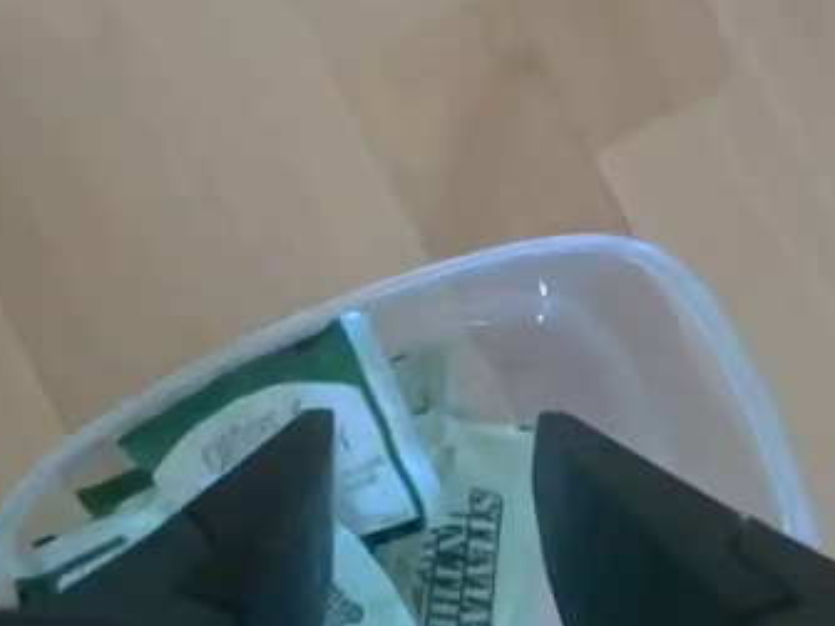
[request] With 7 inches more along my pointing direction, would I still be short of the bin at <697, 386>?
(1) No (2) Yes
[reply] 1
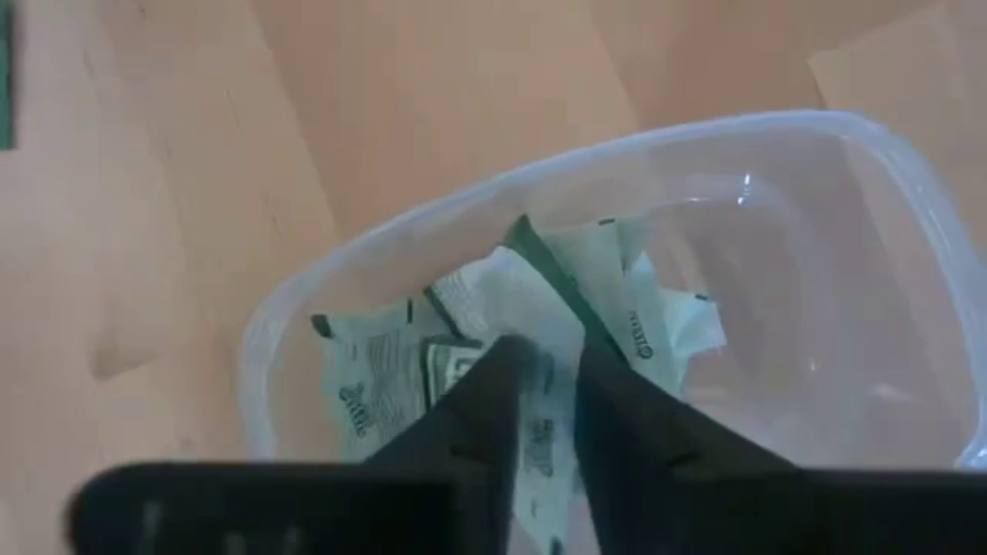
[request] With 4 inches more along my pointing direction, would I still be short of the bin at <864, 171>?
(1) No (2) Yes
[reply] 1
